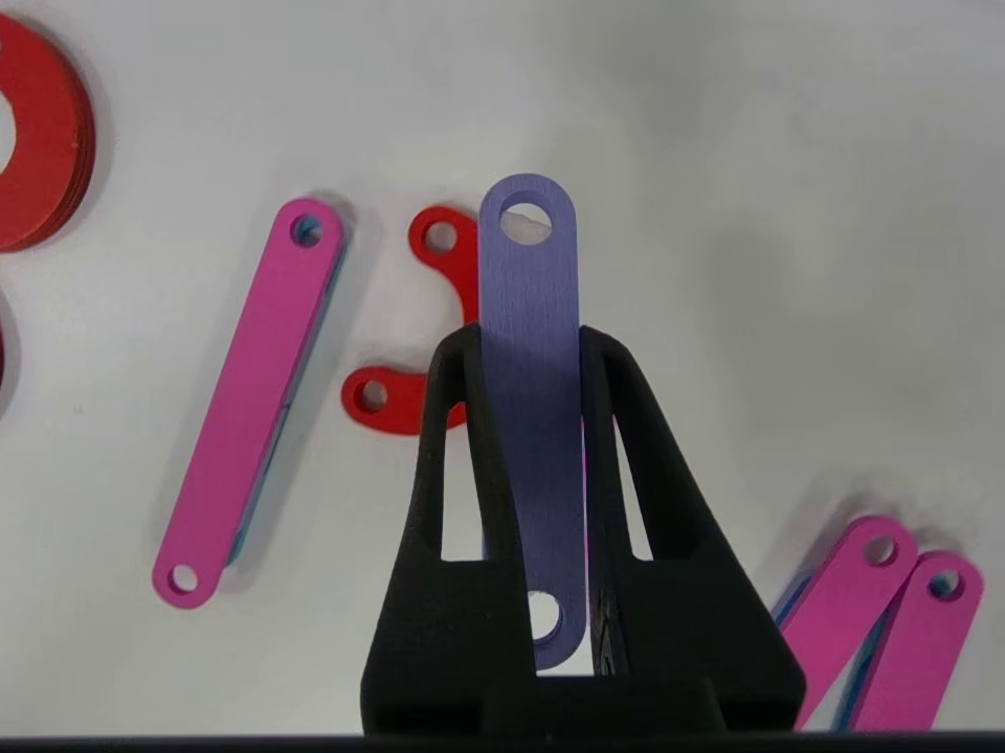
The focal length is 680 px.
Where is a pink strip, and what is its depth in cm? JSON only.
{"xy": [286, 296], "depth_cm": 19.5}
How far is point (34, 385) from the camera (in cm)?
21.7
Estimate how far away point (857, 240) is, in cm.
19.2
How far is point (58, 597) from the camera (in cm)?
22.4
